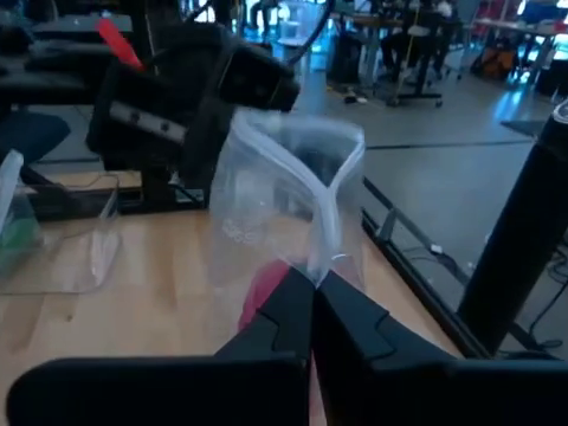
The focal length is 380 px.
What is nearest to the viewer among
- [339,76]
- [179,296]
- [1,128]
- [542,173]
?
[179,296]

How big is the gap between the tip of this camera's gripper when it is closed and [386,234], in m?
0.587

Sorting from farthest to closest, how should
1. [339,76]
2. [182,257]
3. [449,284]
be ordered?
[339,76]
[449,284]
[182,257]

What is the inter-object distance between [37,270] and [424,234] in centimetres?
211.1

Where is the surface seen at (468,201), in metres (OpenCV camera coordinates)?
(1.282, -0.078, 2.703)

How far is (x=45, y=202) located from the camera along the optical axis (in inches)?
25.62

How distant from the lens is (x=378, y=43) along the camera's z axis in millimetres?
4932

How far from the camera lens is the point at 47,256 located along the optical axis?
57.8 cm

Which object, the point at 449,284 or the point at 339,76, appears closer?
the point at 449,284

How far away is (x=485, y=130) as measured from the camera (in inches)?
159.59

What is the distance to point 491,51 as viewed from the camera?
561.4cm

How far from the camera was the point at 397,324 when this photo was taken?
70 millimetres

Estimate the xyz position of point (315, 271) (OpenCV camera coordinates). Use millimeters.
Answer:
(8, 15, 98)

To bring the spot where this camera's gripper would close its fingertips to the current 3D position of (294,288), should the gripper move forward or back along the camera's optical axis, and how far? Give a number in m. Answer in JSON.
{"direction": "back", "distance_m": 0.022}

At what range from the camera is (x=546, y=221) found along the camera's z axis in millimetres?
906

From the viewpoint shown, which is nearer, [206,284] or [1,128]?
[206,284]

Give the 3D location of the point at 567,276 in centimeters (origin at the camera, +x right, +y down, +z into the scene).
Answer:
(143.8, 32.2, 196.7)

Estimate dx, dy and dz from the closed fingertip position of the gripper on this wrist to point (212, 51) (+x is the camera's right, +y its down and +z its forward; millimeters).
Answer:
(-69, -157, 216)

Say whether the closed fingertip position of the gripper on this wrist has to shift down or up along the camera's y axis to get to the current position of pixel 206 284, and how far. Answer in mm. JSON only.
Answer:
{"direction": "down", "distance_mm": 86}

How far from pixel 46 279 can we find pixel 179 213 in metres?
0.247

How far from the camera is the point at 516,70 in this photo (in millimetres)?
5413

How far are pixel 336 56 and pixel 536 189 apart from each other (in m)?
4.681

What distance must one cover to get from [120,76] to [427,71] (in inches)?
214.17

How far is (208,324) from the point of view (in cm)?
49.5

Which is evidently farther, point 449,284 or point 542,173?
point 449,284

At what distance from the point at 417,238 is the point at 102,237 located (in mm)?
1931

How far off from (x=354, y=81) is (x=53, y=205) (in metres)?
5.058
